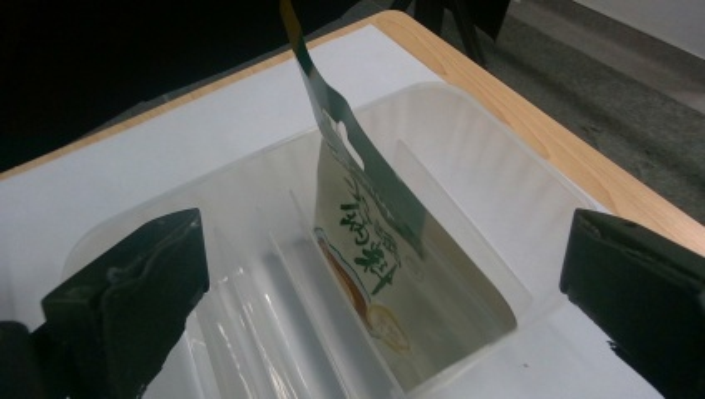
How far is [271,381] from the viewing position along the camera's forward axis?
0.722 ft

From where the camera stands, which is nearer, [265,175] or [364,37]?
[265,175]

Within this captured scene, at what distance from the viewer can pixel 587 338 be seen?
222 millimetres

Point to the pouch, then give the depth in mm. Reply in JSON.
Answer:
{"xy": [366, 241], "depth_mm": 175}

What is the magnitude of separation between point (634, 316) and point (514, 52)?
4.987ft

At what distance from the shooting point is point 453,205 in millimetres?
239

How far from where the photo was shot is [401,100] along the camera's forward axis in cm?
22.8

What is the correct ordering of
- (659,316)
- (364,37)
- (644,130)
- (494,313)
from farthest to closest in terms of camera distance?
(644,130)
(364,37)
(494,313)
(659,316)

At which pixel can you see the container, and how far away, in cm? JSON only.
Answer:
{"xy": [464, 150], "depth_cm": 23.4}

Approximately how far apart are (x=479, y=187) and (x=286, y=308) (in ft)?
0.492

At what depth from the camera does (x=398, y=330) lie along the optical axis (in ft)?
0.542

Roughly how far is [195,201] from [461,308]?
15.3cm

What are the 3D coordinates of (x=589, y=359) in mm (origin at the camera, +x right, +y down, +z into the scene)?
(143, 97, 216)

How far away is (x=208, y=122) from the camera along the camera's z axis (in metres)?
0.359

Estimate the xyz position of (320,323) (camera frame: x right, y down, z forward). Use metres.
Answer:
(-0.021, 0.082, 0.237)

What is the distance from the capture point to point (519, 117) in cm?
35.3

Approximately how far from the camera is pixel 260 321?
23.9 cm

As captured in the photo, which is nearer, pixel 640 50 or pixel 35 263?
pixel 35 263

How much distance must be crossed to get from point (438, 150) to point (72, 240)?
0.972 feet
